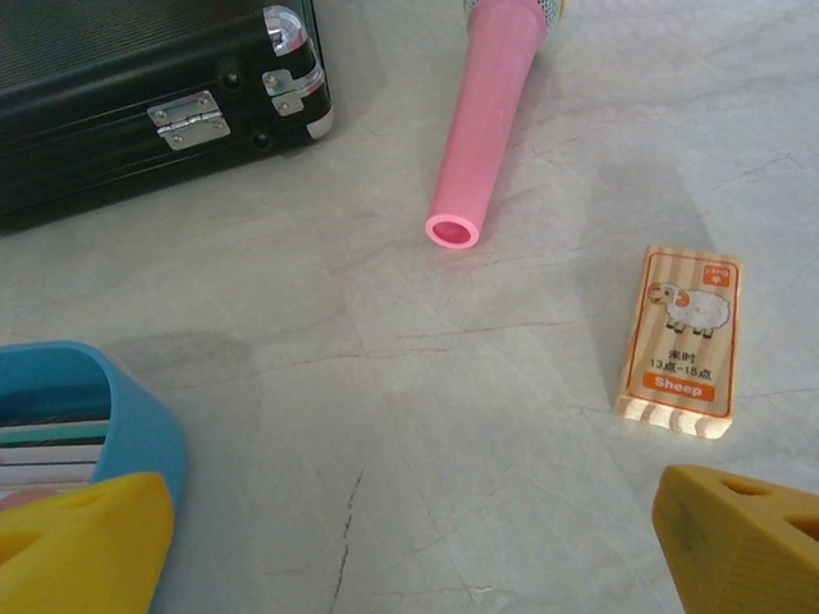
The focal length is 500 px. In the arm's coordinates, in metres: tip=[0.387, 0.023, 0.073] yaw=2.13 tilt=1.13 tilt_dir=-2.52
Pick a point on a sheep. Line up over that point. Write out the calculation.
Sheep: pixel (680, 340)
Where the gripper would land: (443, 567)
Error right in the image ≈ 0.077 m
Error up in the image ≈ 0.055 m
Image right, in the arm's axes = (cos(yaw), sin(yaw)) = (cos(2.13), sin(2.13)) = (-0.531, 0.848)
Image up, in the arm's axes = (-sin(yaw), cos(yaw)) = (-0.848, -0.531)
Move = error right × image right + error up × image up = 0.077 × (-0.531, 0.848) + 0.055 × (-0.848, -0.531) = (-0.088, 0.036) m
Target = tip + move = (0.387, 0.023) + (-0.088, 0.036) = (0.299, 0.059) m
Length of the move = √((-0.088)² + 0.036²) = 0.095 m
Lined up before moving (within 0.02 m)? 0.095 ≥ 0.02, so no
